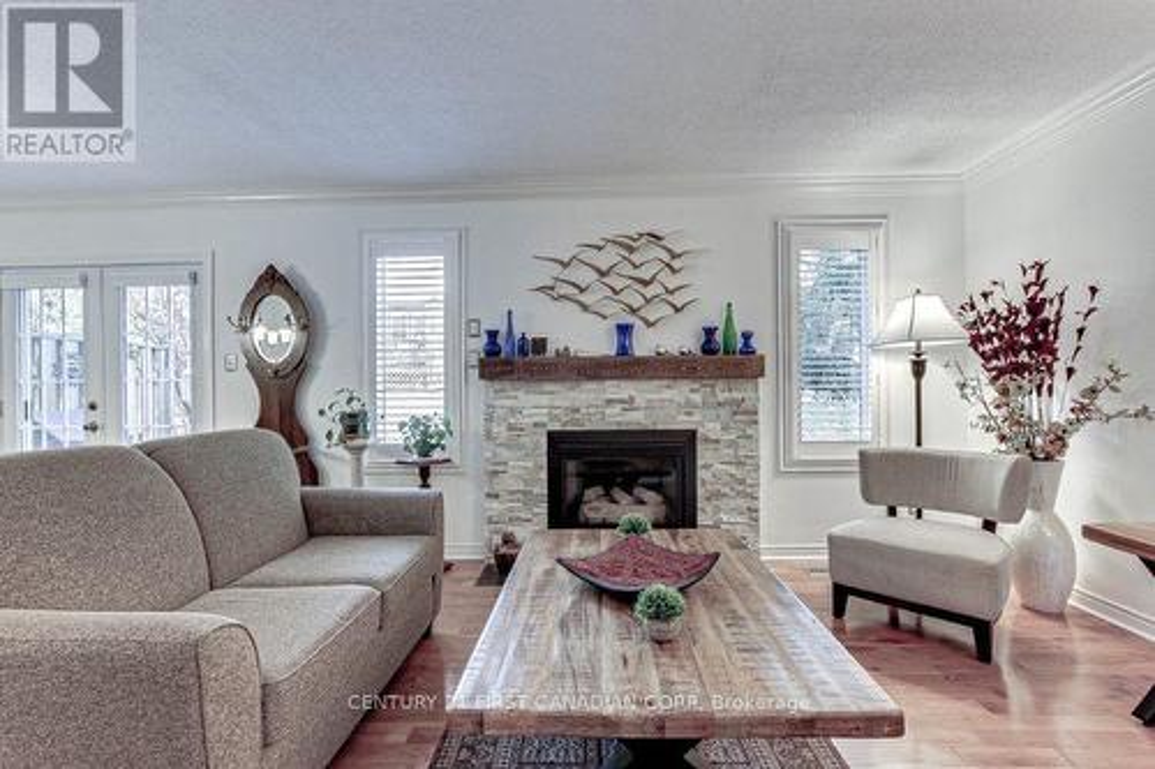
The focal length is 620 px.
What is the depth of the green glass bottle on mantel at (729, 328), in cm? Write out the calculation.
Edge pixels: (730, 302), (730, 355)
True span ≈ 34.8 cm
Span in the image = 355 − 302 = 53 px
Distance = focal length × true span / span in the image = 620 × 34.8 / 53 = 407.1 cm
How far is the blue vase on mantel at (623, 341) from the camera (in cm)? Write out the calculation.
Edge pixels: (624, 321), (624, 356)
True span ≈ 23.0 cm
Span in the image = 356 − 321 = 35 px
Distance = focal length × true span / span in the image = 620 × 23.0 / 35 = 407.4 cm
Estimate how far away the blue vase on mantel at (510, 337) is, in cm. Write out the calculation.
Edge pixels: (510, 308), (509, 359)
True span ≈ 33.1 cm
Span in the image = √((510 − 509)² + (359 − 308)²) = 51 px
Distance = focal length × true span / span in the image = 620 × 33.1 / 51 = 402.4 cm
